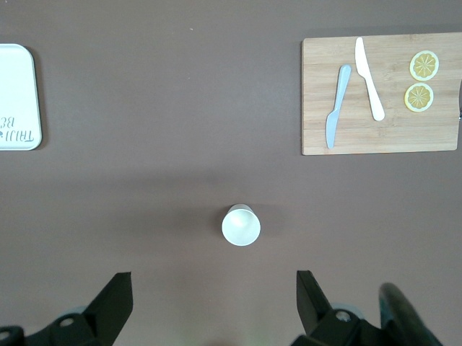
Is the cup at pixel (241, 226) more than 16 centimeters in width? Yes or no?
No.
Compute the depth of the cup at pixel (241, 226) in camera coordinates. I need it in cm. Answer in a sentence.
The camera sees the cup at pixel (241, 226) at a depth of 57.8 centimeters.
